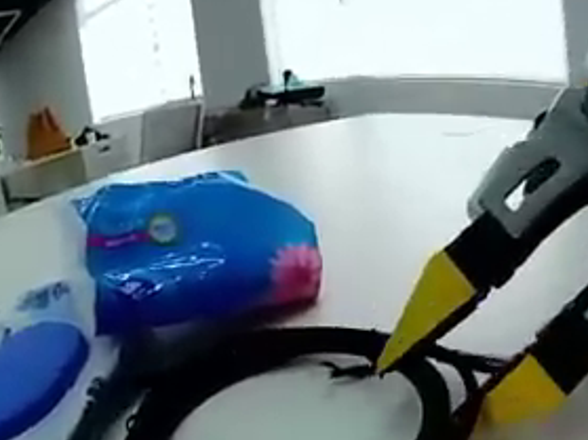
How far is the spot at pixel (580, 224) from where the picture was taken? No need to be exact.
About 366mm.

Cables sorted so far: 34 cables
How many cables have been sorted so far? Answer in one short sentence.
So far, 34 cables have been sorted.

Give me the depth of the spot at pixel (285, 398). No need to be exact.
About 186mm.

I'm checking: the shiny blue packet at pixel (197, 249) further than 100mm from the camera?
Yes.

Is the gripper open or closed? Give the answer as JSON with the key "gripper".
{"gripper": "open"}

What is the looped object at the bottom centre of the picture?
A black cable

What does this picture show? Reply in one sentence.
A gripper with black and yellow fingers reaches over a pale table holding a black cable and shiny plastic packaging, with bright windows in the background.

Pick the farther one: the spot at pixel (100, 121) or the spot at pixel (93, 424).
The spot at pixel (100, 121).

